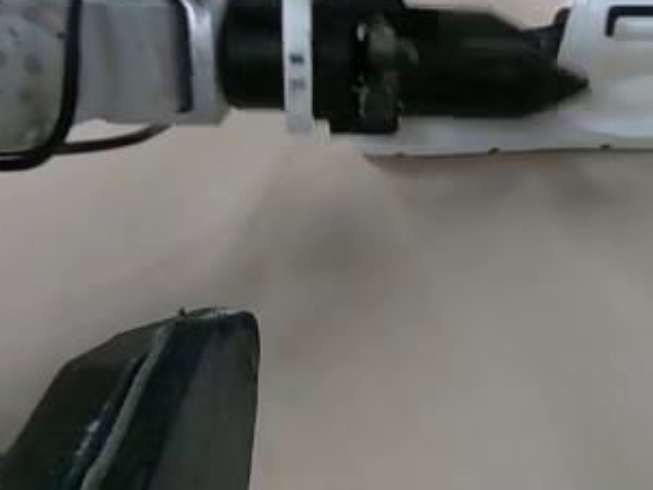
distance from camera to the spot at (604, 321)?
about 28.2 centimeters
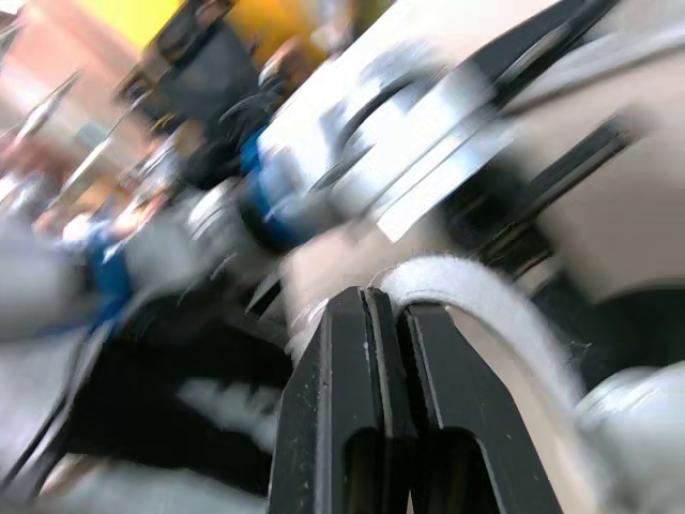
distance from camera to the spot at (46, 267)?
about 25.7 centimeters
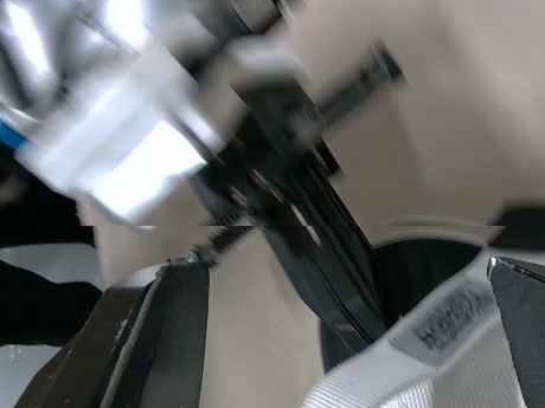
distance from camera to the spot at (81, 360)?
about 6.2 centimeters
